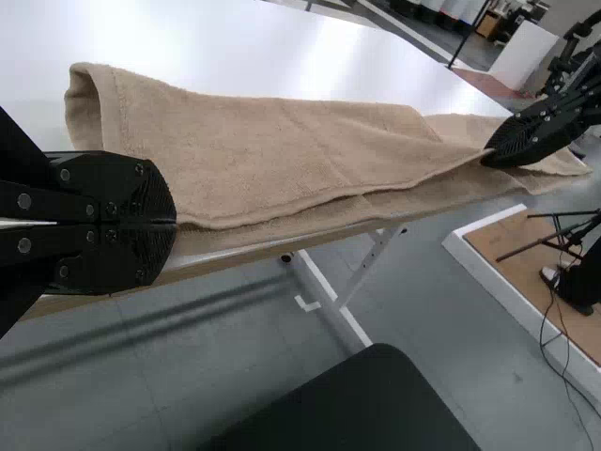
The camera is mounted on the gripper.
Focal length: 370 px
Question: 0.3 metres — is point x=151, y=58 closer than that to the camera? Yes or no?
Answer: No

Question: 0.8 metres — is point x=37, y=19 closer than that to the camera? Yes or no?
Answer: Yes

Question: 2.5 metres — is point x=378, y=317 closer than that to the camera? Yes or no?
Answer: Yes

